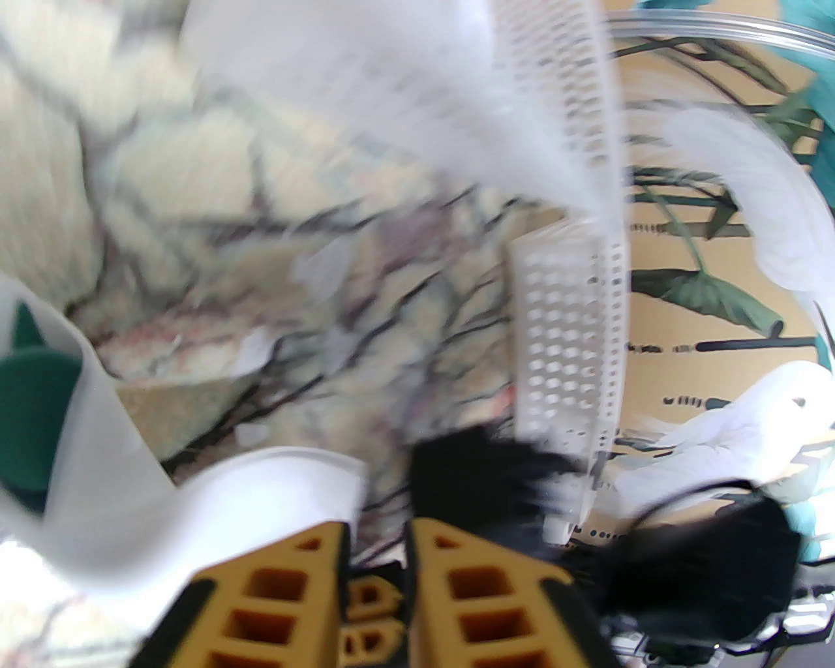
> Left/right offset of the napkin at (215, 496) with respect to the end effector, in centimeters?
left 5.3 centimeters
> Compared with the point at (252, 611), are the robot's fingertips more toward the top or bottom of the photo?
top
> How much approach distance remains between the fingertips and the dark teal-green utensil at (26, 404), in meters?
0.008 meters
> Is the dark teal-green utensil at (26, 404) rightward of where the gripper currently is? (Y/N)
N
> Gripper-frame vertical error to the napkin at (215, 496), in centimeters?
down 3.9 centimeters
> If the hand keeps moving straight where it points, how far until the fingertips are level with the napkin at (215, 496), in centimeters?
3.8 centimeters
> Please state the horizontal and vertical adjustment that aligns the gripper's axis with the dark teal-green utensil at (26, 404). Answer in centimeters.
left 8.9 centimeters, then up 2.4 centimeters
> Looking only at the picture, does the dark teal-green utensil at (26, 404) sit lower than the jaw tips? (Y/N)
N
